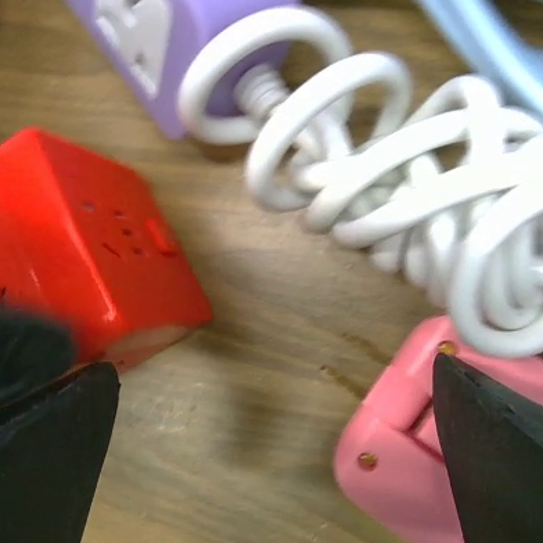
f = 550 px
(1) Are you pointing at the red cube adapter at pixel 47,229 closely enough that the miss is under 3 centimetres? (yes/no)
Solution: no
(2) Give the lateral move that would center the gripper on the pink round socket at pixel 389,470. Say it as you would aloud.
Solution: three centimetres to the right
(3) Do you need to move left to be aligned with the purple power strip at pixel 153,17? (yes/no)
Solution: yes
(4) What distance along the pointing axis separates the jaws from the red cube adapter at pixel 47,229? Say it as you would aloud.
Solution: two centimetres
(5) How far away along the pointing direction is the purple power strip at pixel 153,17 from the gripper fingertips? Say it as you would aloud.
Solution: seven centimetres
